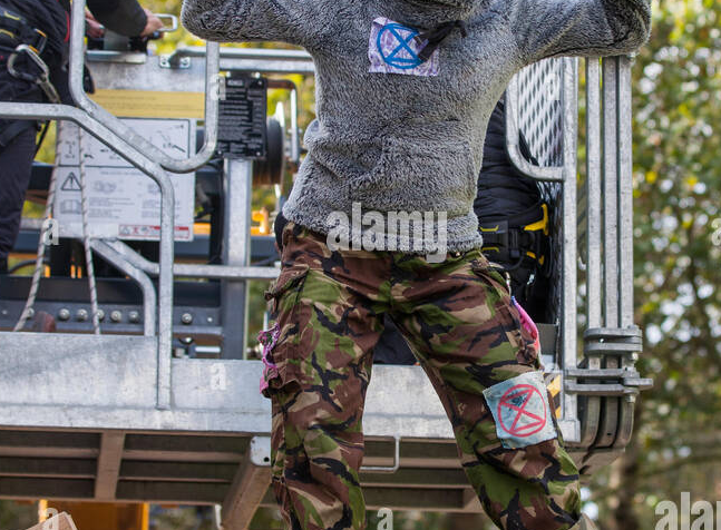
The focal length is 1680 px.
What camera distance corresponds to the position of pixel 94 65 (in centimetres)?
637

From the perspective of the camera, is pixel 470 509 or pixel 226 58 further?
pixel 226 58

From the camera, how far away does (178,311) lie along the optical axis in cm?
604

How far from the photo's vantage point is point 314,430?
12.7 feet

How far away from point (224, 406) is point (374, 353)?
57 centimetres

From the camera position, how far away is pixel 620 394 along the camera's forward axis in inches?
197

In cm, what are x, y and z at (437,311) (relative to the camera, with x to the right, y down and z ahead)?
(19, 11, 405)

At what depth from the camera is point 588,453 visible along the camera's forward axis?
16.9ft

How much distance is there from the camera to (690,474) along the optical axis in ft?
59.4

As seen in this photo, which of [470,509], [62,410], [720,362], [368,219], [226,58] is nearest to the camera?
[368,219]

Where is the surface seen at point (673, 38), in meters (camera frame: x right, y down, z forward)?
(2.60, -1.88, 13.93)

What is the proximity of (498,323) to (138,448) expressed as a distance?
1691 mm

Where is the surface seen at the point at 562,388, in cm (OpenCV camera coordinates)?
(60, 36, 496)

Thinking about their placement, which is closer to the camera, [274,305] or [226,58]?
[274,305]

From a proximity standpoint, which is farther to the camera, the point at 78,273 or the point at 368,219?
the point at 78,273

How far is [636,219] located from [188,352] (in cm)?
864

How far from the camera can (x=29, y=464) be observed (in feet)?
18.4

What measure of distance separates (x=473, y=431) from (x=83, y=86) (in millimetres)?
2049

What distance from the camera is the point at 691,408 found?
15.2 metres

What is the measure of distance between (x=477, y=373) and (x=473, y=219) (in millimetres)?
406

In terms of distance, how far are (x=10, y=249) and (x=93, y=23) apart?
3.88 ft

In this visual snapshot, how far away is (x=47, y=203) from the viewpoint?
591 centimetres

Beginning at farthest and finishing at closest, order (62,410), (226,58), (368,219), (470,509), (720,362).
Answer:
(720,362)
(226,58)
(470,509)
(62,410)
(368,219)
